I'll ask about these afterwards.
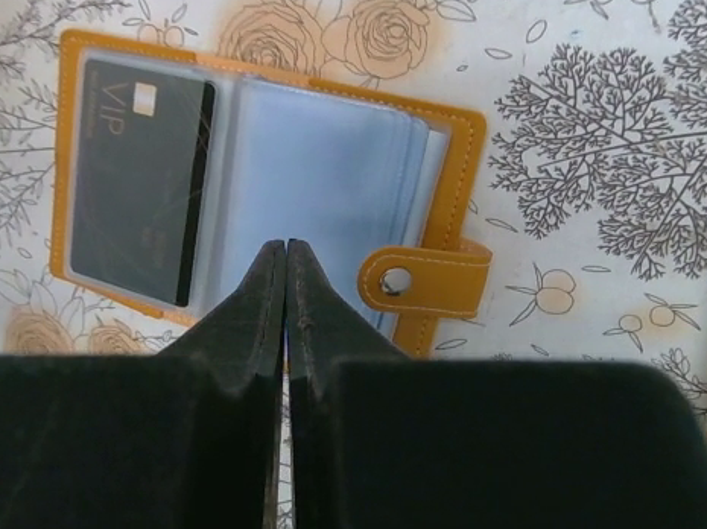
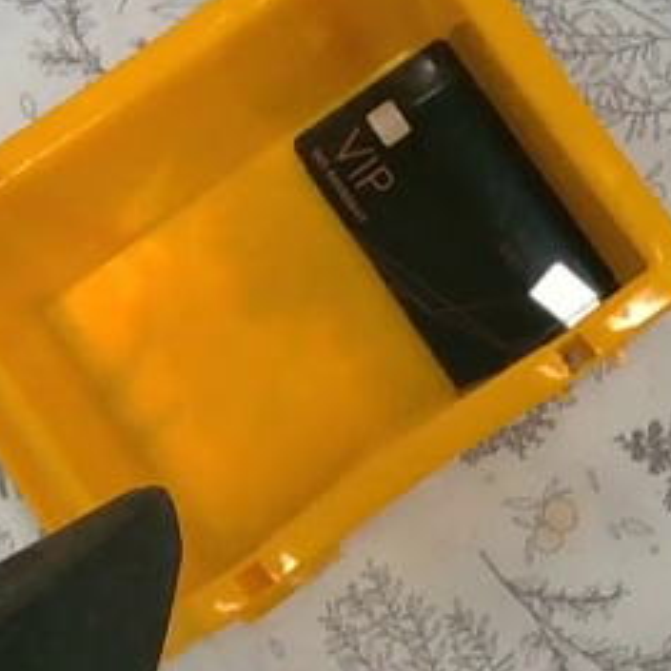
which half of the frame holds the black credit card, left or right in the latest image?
right

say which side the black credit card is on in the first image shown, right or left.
left

